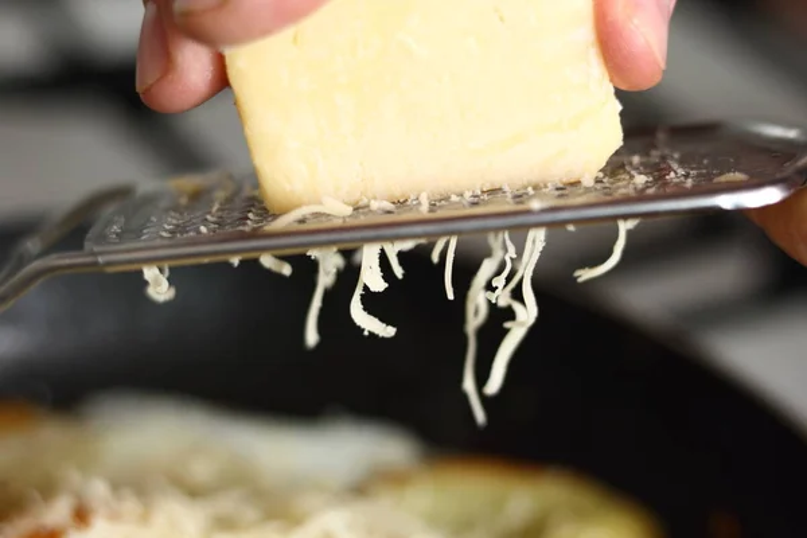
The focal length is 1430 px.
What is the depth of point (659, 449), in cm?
27.8
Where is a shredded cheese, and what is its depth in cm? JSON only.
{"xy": [476, 323], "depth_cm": 23.6}
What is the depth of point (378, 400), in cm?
31.1
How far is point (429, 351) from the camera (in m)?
0.310
